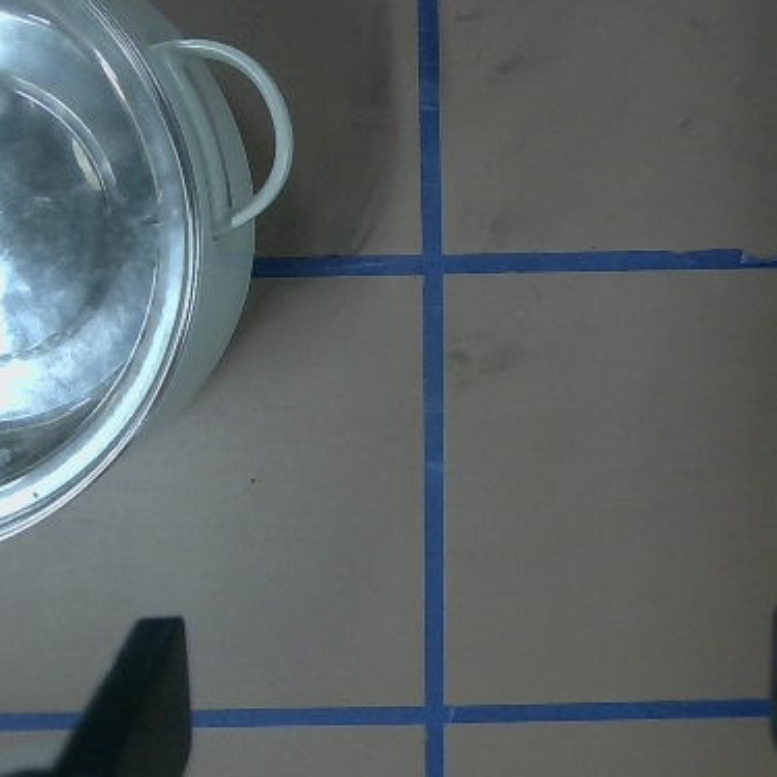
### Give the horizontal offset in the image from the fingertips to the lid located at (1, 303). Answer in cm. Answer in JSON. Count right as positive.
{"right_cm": -17.6}

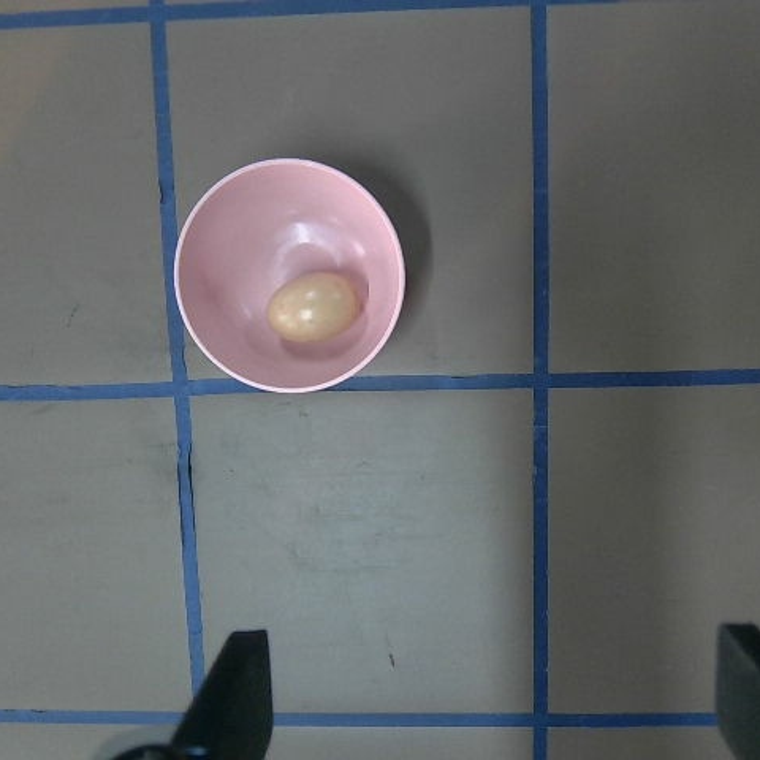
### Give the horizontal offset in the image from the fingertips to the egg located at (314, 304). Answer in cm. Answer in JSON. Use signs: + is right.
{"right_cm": -8.4}

